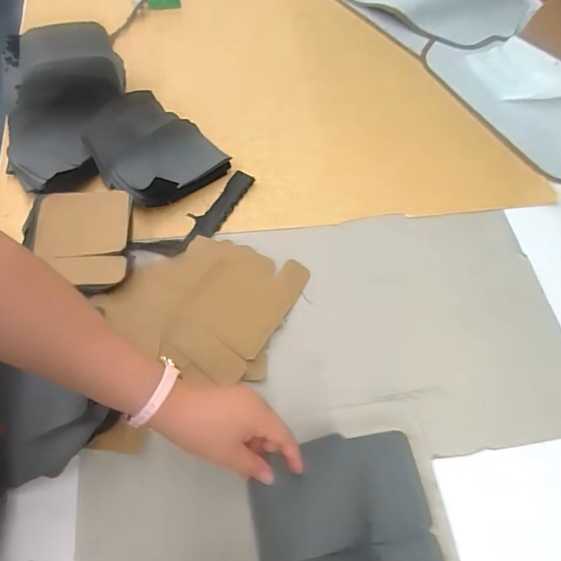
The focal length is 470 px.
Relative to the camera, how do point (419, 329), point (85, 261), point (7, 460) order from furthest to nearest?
point (419, 329) → point (85, 261) → point (7, 460)

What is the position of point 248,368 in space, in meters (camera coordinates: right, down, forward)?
(-0.038, 0.097, 0.535)

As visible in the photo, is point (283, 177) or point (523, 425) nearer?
point (523, 425)

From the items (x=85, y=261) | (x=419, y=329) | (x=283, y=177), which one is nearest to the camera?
(x=85, y=261)

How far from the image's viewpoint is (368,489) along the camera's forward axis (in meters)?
0.508

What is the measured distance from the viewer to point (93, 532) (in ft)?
1.506

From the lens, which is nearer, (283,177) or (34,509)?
(34,509)

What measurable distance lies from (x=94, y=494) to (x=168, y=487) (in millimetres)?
73

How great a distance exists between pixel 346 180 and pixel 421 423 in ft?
1.097

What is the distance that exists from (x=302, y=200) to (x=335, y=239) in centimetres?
7.8

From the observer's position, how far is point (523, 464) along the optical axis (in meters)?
0.542

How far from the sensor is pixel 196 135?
0.645 m

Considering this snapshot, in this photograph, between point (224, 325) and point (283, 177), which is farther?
point (283, 177)

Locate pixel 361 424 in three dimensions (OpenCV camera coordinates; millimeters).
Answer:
(87, 154, 534)

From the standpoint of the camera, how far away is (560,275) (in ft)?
2.124

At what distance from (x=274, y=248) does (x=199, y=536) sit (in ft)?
1.069

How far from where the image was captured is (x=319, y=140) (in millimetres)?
704

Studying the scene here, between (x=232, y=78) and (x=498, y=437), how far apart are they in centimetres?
65.2

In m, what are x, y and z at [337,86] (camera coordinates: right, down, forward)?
(0.093, -0.324, 0.750)

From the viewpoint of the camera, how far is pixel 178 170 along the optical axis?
0.612 metres

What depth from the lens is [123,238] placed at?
55.8cm

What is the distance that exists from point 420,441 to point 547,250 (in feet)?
1.067

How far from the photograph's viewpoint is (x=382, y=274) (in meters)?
0.619
